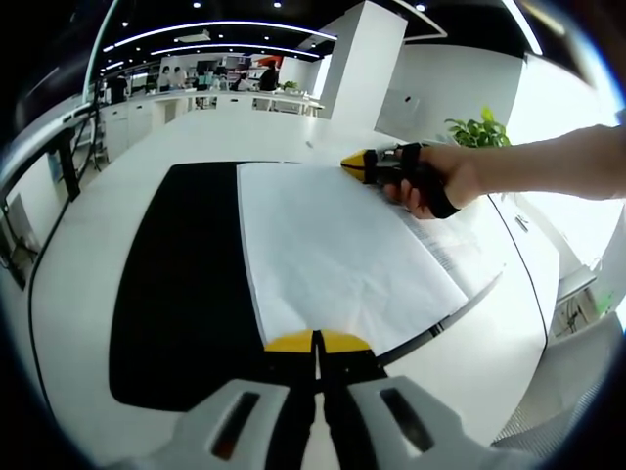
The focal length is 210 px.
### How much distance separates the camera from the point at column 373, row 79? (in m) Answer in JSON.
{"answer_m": 2.211}

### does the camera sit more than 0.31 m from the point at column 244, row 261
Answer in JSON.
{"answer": false}

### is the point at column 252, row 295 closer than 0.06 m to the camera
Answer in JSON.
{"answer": false}

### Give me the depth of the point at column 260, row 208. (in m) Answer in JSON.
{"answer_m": 0.214}

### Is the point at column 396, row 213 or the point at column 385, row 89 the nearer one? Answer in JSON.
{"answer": "point at column 396, row 213"}

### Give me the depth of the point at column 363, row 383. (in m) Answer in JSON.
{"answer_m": 0.058}

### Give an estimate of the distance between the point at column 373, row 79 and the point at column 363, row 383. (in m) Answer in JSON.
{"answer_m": 3.202}

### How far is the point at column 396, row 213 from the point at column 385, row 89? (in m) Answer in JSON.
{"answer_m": 3.129}

